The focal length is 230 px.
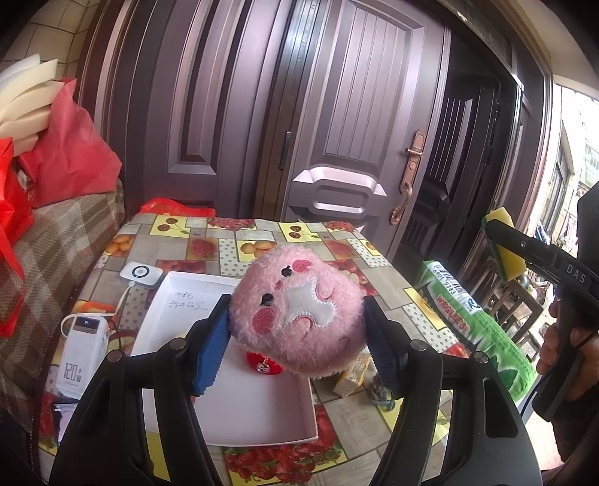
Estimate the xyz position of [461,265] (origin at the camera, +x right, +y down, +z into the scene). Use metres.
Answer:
(1.399, 0.174, 1.583)

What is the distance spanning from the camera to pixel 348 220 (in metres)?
1.157

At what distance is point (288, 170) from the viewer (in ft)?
2.707

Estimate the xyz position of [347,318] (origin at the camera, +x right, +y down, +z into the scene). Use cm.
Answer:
(2.3, 3.3, 9.7)

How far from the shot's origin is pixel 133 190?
727 millimetres

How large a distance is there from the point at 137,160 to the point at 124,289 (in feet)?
1.961

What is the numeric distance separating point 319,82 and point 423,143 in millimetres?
630

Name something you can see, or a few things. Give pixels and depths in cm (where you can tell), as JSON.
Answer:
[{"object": "white power bank", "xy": [81, 354]}, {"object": "table", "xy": [329, 231], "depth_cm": 80.6}, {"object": "white tray", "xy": [258, 403], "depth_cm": 26.8}]

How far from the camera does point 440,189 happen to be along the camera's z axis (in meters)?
1.642

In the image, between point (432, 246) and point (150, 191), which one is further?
point (432, 246)

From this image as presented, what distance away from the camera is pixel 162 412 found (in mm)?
43

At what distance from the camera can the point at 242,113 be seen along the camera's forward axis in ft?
2.543

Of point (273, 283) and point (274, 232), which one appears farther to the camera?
point (274, 232)

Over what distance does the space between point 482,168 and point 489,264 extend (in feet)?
3.793

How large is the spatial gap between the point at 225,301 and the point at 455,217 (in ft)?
6.575

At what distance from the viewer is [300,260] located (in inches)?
4.49

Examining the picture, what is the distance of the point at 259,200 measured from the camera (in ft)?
2.820

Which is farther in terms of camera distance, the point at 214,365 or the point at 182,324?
the point at 182,324
